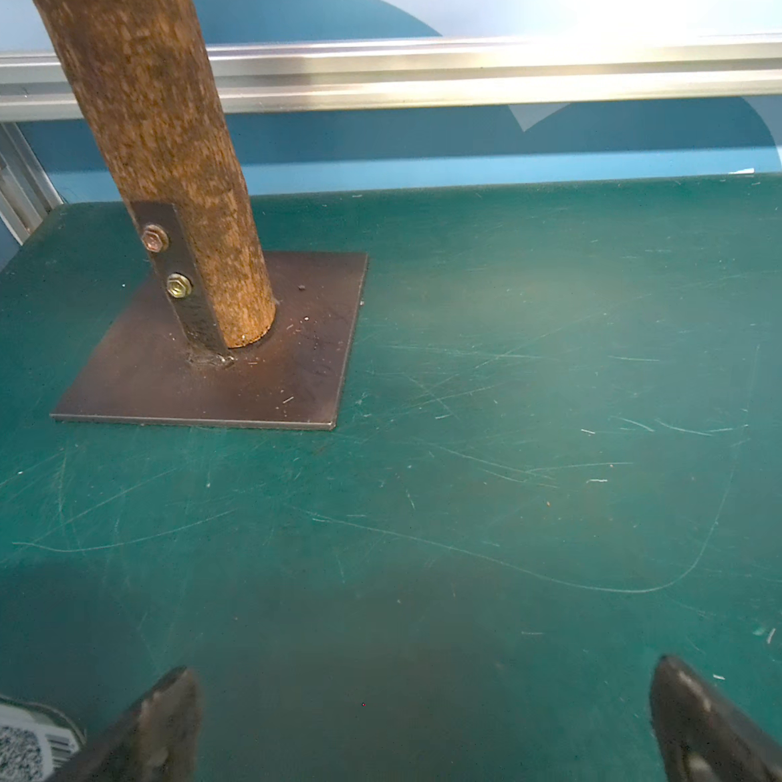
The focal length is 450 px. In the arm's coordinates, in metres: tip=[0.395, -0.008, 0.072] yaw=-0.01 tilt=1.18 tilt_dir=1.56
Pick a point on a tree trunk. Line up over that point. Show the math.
Tree trunk: pixel (163, 154)
Where the gripper would land: (421, 727)
Gap right in the image ≈ -0.105 m
Gap up in the image ≈ 0.169 m
Image right, in the arm's axes = (cos(yaw), sin(yaw)) = (cos(-0.01), sin(-0.01)) = (1.000, -0.010)
Image up, in the arm's axes = (-sin(yaw), cos(yaw)) = (0.010, 1.000)
Move = gap right × image right + gap up × image up = -0.105 × (1.000, -0.010) + 0.169 × (0.010, 1.000) = (-0.103, 0.170) m
Target = tip + move = (0.395, -0.008) + (-0.103, 0.170) = (0.292, 0.162) m
Length of the move = √((-0.103)² + 0.170²) = 0.199 m
Lined up before the move (within 0.02 m)? 0.199 ≥ 0.02, so no
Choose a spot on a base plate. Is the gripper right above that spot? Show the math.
Base plate: pixel (275, 396)
Where the gripper would land: (421, 727)
Gap right in the image ≈ -0.074 m
Gap up in the image ≈ 0.131 m
Image right, in the arm's axes = (cos(yaw), sin(yaw)) = (cos(-0.01), sin(-0.01)) = (1.000, -0.010)
Image up, in the arm's axes = (-sin(yaw), cos(yaw)) = (0.010, 1.000)
Move = gap right × image right + gap up × image up = -0.074 × (1.000, -0.010) + 0.131 × (0.010, 1.000) = (-0.073, 0.132) m
Target = tip + move = (0.395, -0.008) + (-0.073, 0.132) = (0.322, 0.124) m
Length of the move = √((-0.073)² + 0.132²) = 0.151 m
Lined up (within 0.02 m)? 0.151 ≥ 0.02, so no
